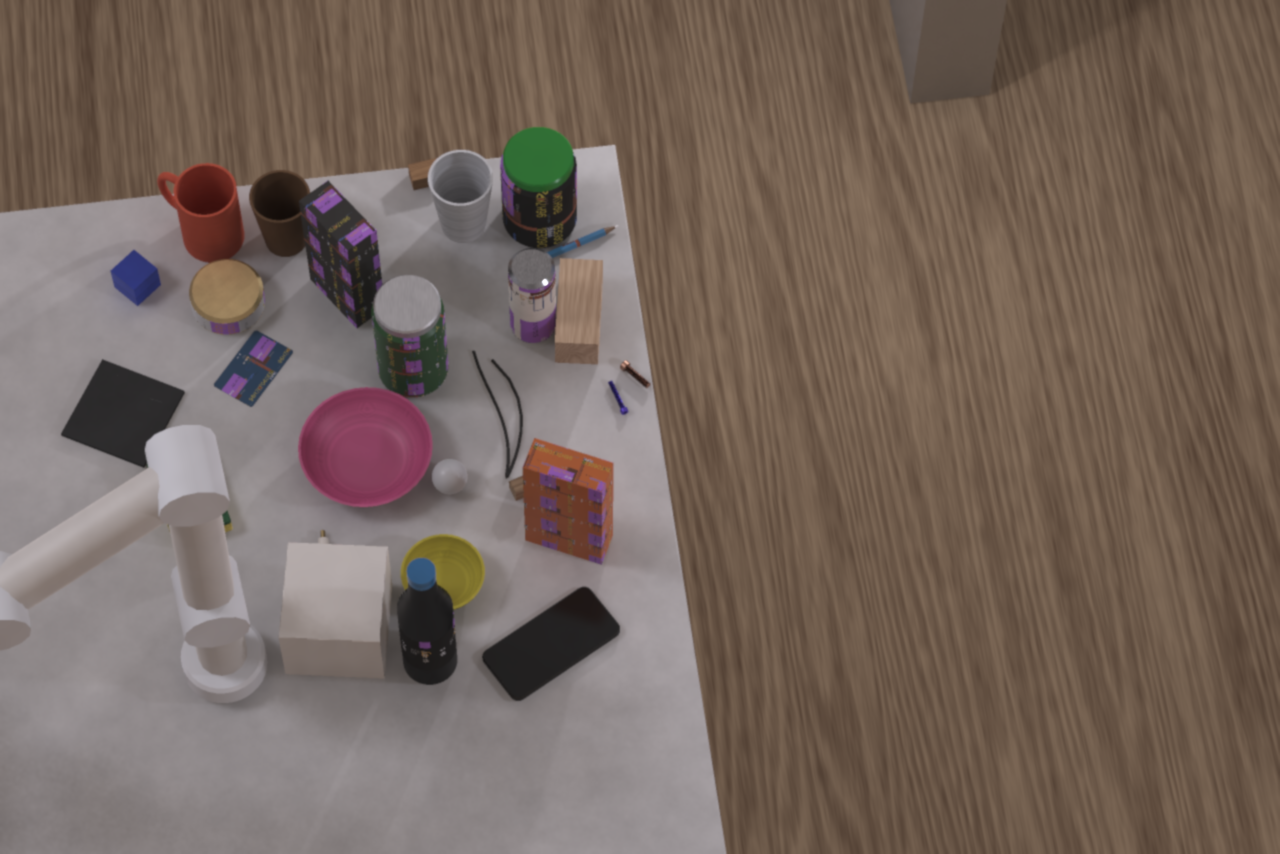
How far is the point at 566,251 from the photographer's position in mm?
4096

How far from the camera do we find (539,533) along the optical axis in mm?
3901

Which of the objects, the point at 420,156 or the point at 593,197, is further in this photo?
the point at 420,156

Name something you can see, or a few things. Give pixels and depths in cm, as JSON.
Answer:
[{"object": "bowl", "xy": [450, 566], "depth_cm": 391.1}]

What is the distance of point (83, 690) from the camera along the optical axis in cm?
384.2

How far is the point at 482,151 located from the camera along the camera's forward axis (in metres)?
5.264

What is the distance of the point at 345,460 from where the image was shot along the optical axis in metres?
3.970

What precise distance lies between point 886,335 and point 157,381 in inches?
56.77

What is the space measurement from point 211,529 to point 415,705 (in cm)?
42.7

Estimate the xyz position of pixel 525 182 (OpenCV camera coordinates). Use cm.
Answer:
(-12.9, -27.7, 398.3)

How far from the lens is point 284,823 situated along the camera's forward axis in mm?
3774

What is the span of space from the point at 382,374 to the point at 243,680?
15.88 inches

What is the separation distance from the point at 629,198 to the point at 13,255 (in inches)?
53.14

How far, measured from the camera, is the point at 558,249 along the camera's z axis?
4093mm

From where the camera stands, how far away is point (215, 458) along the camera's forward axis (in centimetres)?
343.7

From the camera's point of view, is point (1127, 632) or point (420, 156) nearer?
point (1127, 632)

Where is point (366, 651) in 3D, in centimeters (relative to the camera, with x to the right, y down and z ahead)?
(-29.4, 24.1, 378.8)

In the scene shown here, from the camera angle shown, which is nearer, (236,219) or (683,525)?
(236,219)
